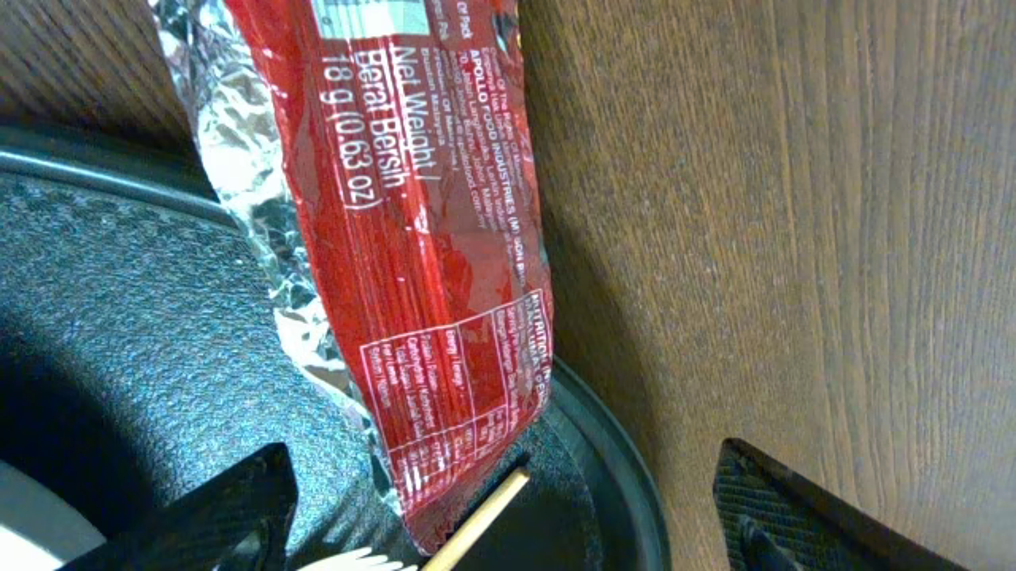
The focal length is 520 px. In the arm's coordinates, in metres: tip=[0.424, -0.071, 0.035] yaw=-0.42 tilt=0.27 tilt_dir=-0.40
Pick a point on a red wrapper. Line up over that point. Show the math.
Red wrapper: at (392, 72)
Where the gripper would land: (498, 450)
Error right in the picture ≈ -0.012 m
Error up in the picture ≈ 0.067 m
Picture right, in the arm's axes = (cos(yaw), sin(yaw)) = (cos(-0.42), sin(-0.42)) = (0.913, -0.408)
Picture up, in the arm's axes = (-sin(yaw), cos(yaw)) = (0.408, 0.913)
Move = error right · picture right + error up · picture up = -0.012 · (0.913, -0.408) + 0.067 · (0.408, 0.913) = (0.016, 0.066) m
Target = tip + move = (0.424, -0.071) + (0.016, 0.066) = (0.440, -0.005) m
Length of the move = √(0.016² + 0.066²) = 0.068 m
Lined up before moving (within 0.02 m)? 0.068 ≥ 0.02, so no
